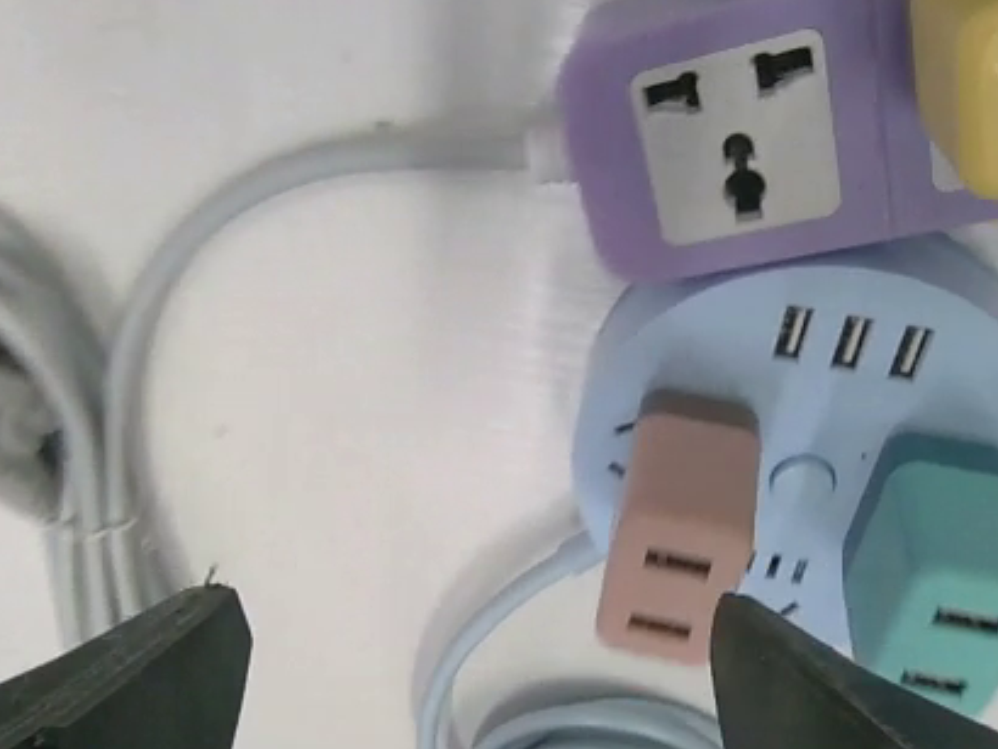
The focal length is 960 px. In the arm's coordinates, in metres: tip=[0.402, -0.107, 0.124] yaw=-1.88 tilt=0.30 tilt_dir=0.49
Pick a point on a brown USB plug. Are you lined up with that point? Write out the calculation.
Brown USB plug: at (682, 541)
Spot straight below the gripper: (586, 287)
Gap right in the picture ≈ 0.031 m
Gap up in the picture ≈ -0.015 m
Picture right, in the arm's axes = (cos(yaw), sin(yaw)) = (cos(-1.88), sin(-1.88)) = (-0.304, -0.953)
Picture up, in the arm's axes = (-sin(yaw), cos(yaw)) = (0.953, -0.304)
Move = gap right × picture right + gap up × picture up = 0.031 × (-0.304, -0.953) + (-0.015) × (0.953, -0.304) = (-0.024, -0.025) m
Goal = tip + move = (0.402, -0.107) + (-0.024, -0.025) = (0.378, -0.132) m
Length of the move = √((-0.024)² + (-0.025)²) = 0.035 m
Lined up (within 0.02 m)? 0.035 ≥ 0.02, so no
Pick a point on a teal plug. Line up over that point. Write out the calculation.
Teal plug: at (948, 599)
Spot straight below the gripper: (586, 287)
Gap right in the picture ≈ 0.081 m
Gap up in the picture ≈ -0.019 m
Picture right, in the arm's axes = (cos(yaw), sin(yaw)) = (cos(-1.88), sin(-1.88)) = (-0.304, -0.953)
Picture up, in the arm's axes = (-sin(yaw), cos(yaw)) = (0.953, -0.304)
Move = gap right × picture right + gap up × picture up = 0.081 × (-0.304, -0.953) + (-0.019) × (0.953, -0.304) = (-0.043, -0.071) m
Goal = tip + move = (0.402, -0.107) + (-0.043, -0.071) = (0.359, -0.178) m
Length of the move = √((-0.043)² + (-0.071)²) = 0.083 m
Lined up before the move (within 0.02 m)? 0.083 ≥ 0.02, so no
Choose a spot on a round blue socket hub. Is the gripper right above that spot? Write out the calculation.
Round blue socket hub: at (862, 346)
Spot straight below the gripper: (586, 287)
Gap right in the picture ≈ 0.062 m
Gap up in the picture ≈ 0.007 m (as if seen from straight overhead; perspective puts the point's pixel below the landing spot)
Picture right, in the arm's axes = (cos(yaw), sin(yaw)) = (cos(-1.88), sin(-1.88)) = (-0.304, -0.953)
Picture up, in the arm's axes = (-sin(yaw), cos(yaw)) = (0.953, -0.304)
Move = gap right × picture right + gap up × picture up = 0.062 × (-0.304, -0.953) + 0.007 × (0.953, -0.304) = (-0.012, -0.061) m
Goal = tip + move = (0.402, -0.107) + (-0.012, -0.061) = (0.390, -0.168) m
Length of the move = √((-0.012)² + (-0.061)²) = 0.062 m
Lined up (within 0.02 m)? 0.062 ≥ 0.02, so no
